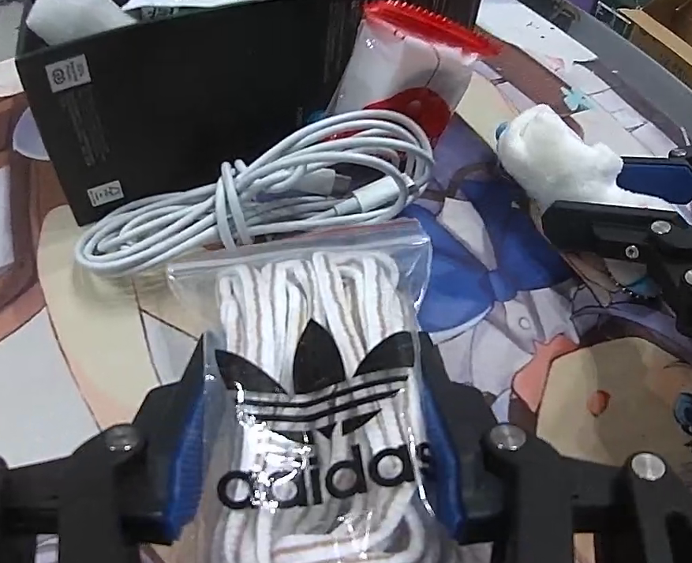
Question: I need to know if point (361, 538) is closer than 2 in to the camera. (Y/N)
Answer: N

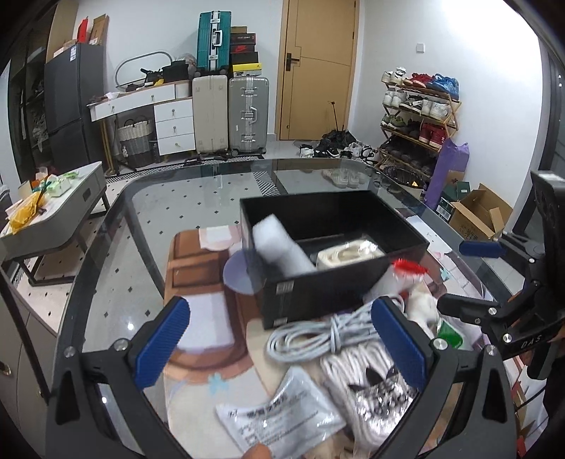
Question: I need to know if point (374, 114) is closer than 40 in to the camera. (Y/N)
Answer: N

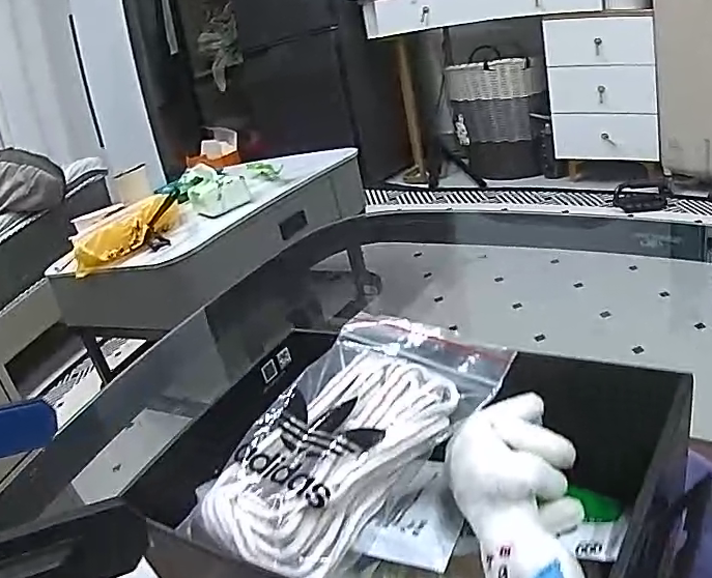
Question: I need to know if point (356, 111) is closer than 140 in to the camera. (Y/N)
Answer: Y

